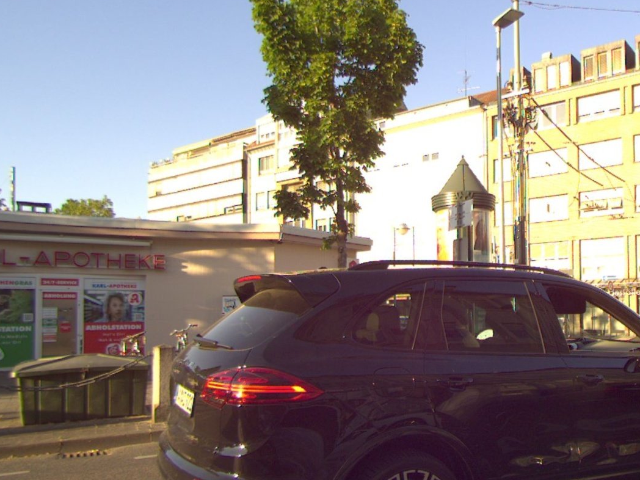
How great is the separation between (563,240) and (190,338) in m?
40.1

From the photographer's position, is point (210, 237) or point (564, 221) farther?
point (564, 221)

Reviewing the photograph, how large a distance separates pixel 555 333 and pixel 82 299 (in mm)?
15765

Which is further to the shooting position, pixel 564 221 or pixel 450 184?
pixel 564 221

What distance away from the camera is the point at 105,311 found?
60.0 ft

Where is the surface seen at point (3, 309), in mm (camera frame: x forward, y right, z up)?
(17419, -8145, -1826)

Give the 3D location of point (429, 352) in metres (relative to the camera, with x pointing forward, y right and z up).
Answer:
(3.15, 0.58, -0.58)

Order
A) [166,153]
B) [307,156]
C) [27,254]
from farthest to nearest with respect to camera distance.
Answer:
1. [166,153]
2. [27,254]
3. [307,156]

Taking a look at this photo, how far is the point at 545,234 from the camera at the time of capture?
1588 inches

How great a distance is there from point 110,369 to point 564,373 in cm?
732

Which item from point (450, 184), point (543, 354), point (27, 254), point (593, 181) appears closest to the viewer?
point (543, 354)

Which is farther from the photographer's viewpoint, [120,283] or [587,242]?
[587,242]

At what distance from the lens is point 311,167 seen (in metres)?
10.4

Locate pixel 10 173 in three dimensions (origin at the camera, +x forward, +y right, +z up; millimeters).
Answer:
(42532, -19091, 3886)

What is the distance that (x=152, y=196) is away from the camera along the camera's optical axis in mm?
74216

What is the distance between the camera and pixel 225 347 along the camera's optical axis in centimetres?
299

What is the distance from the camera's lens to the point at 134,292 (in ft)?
61.0

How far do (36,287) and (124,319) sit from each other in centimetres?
229

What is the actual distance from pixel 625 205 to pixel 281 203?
3276cm

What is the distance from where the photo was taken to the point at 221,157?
216ft

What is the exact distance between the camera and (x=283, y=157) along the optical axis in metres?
10.7

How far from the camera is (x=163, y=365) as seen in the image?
324cm

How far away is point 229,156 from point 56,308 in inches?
1891
